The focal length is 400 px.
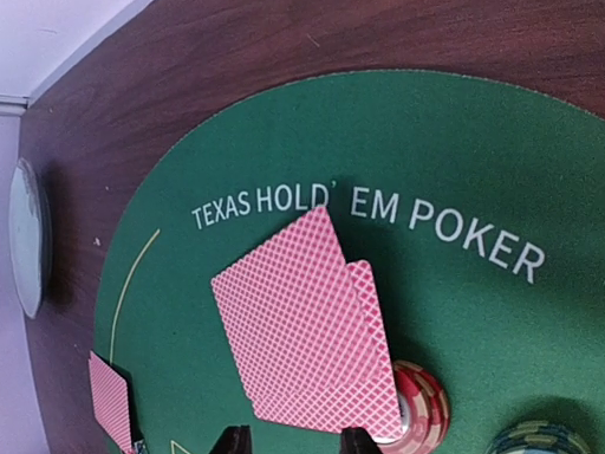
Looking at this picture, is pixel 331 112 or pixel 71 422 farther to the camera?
pixel 71 422

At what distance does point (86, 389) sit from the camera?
1.145 ft

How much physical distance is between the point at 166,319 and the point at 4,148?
1.753 feet

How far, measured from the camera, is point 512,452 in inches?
3.81

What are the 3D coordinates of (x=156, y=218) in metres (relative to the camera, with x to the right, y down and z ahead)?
(-0.088, -0.006, 0.233)

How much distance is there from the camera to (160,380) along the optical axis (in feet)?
0.79

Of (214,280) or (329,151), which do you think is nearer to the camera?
(329,151)

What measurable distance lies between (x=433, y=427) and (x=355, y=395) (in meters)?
0.03

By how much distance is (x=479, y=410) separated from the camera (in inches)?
4.59

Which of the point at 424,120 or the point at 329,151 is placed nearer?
the point at 424,120

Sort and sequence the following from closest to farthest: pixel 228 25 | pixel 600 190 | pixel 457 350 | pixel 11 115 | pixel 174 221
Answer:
1. pixel 600 190
2. pixel 457 350
3. pixel 228 25
4. pixel 174 221
5. pixel 11 115

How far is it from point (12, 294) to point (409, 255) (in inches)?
26.28

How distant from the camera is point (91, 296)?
1.031 feet

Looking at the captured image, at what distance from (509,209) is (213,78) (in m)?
0.16

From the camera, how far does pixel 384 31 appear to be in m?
0.14

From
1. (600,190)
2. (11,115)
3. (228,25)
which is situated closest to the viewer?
(600,190)

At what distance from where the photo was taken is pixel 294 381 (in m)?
0.16

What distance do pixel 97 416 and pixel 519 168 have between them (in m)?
0.39

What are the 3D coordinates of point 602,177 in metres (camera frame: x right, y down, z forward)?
(0.086, -0.014, 0.092)

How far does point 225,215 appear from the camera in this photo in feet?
0.63

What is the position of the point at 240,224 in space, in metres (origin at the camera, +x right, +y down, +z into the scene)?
(-0.029, -0.001, 0.185)

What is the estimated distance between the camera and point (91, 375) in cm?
32.5

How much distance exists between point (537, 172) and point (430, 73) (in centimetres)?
4.8
